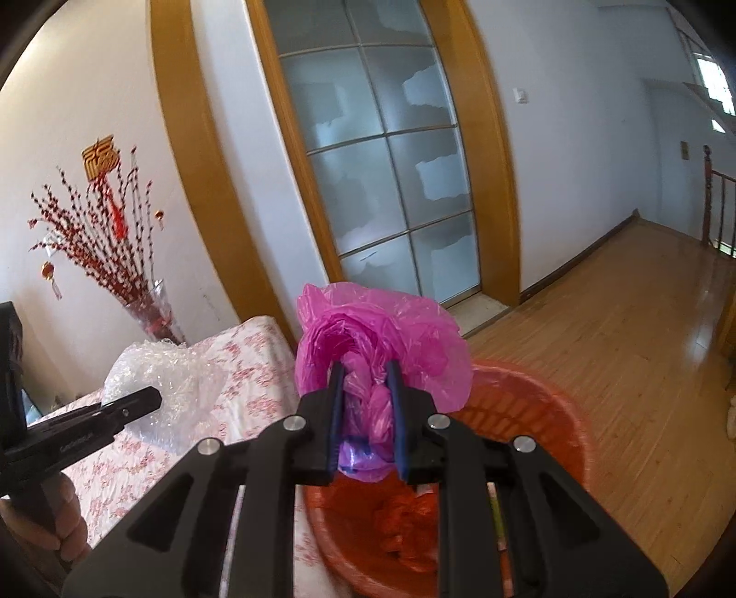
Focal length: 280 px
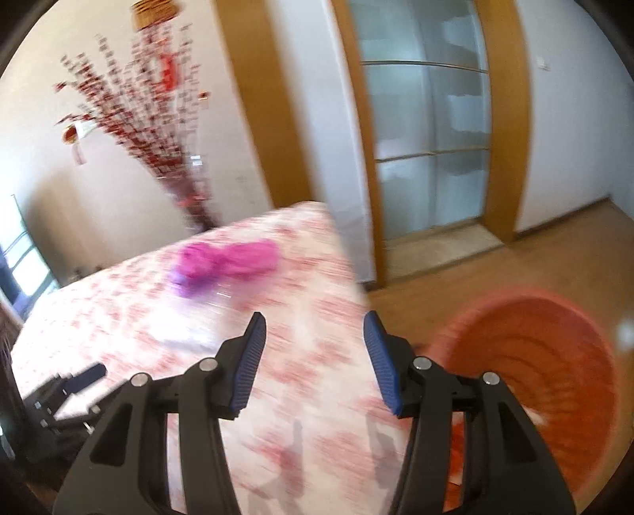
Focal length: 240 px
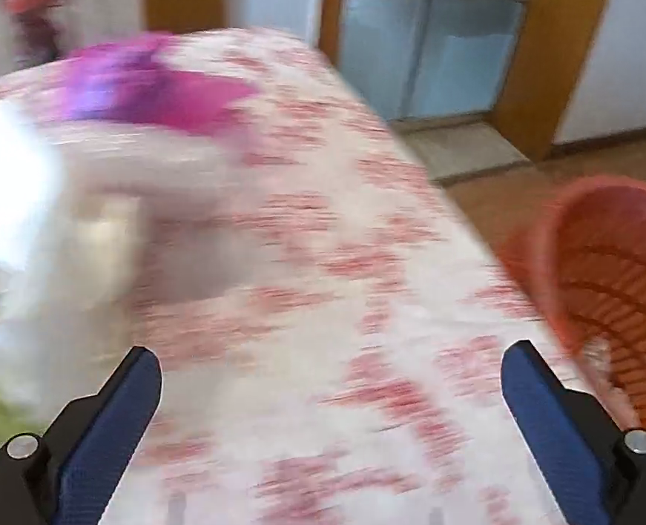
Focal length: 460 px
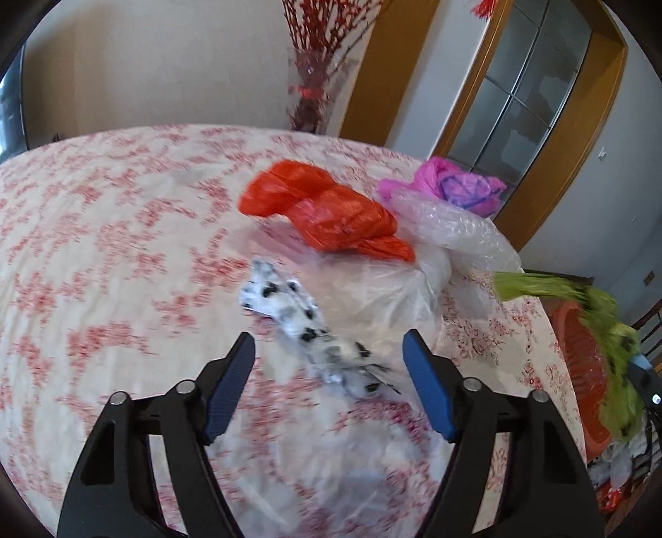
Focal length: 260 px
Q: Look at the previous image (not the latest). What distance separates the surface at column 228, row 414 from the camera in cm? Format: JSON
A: {"result_cm": 18.3}
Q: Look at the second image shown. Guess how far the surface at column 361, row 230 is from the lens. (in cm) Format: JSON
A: {"result_cm": 102.8}
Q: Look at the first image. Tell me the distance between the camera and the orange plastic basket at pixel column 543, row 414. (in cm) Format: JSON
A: {"result_cm": 25.2}
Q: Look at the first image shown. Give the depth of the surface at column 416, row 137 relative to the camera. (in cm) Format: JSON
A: {"result_cm": 125.3}
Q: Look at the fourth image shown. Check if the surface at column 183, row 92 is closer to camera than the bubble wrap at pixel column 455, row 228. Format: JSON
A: {"result": false}
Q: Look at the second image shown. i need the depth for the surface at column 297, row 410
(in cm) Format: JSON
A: {"result_cm": 17.5}
